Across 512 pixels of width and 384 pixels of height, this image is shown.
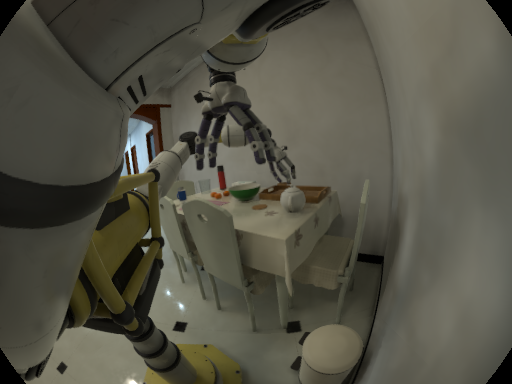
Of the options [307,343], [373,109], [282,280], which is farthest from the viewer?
[373,109]

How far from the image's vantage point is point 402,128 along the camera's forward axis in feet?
1.961

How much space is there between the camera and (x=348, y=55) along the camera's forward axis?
1.097 meters

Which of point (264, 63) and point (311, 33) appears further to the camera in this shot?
point (264, 63)

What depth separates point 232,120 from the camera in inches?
81.55

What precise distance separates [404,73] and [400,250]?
2.265ft

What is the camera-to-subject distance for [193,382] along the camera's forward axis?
46.0cm

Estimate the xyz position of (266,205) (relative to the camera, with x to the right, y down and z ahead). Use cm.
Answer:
(6.7, 8.6, 115.0)

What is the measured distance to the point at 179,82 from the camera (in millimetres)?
2617

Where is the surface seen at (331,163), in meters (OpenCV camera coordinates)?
(0.667, -0.252, 1.487)

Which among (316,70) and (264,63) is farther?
(264,63)

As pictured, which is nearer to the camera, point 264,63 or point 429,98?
point 429,98

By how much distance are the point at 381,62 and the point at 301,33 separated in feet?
3.060

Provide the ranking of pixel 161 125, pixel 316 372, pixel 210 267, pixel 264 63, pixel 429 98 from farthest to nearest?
1. pixel 161 125
2. pixel 264 63
3. pixel 210 267
4. pixel 316 372
5. pixel 429 98

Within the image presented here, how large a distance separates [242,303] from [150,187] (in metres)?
1.146

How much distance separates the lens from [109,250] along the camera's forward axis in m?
0.274

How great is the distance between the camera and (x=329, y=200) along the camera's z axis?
1.160 m

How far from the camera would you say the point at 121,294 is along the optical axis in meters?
0.284

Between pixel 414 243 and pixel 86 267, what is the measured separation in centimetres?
74.5

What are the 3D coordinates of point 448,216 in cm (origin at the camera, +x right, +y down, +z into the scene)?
(31.2, 4.0, 17.0)

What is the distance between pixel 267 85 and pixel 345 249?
168.0 cm

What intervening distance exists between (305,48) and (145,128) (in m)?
4.350

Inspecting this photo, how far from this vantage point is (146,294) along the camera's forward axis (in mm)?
357
